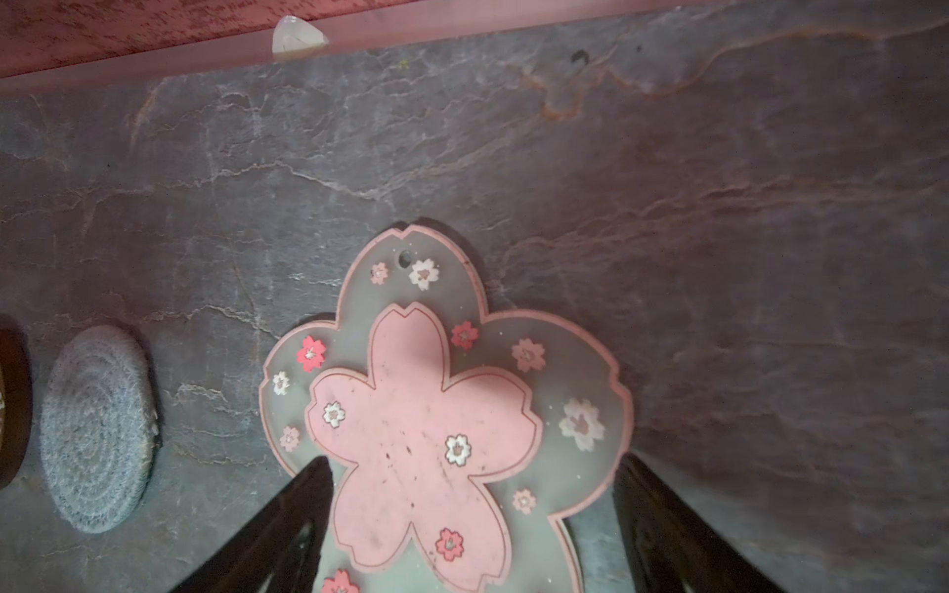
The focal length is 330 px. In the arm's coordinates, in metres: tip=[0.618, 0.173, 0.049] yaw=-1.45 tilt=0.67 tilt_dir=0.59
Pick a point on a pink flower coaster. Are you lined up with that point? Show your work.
Pink flower coaster: at (442, 426)
Spot straight below the gripper: (493, 451)
Gap right in the image ≈ -0.020 m
Gap up in the image ≈ 0.007 m
Image right, in the arm's axes = (cos(yaw), sin(yaw)) = (cos(-1.45), sin(-1.45)) = (0.121, -0.993)
Image up, in the arm's axes = (-sin(yaw), cos(yaw)) = (0.993, 0.121)
Move = gap right × image right + gap up × image up = -0.020 × (0.121, -0.993) + 0.007 × (0.993, 0.121) = (0.005, 0.021) m
Target = tip + move = (0.618, 0.173) + (0.005, 0.021) = (0.623, 0.194) m
Distance to move = √(0.005² + 0.021²) = 0.022 m
Lined up (within 0.02 m)? 0.022 ≥ 0.02, so no
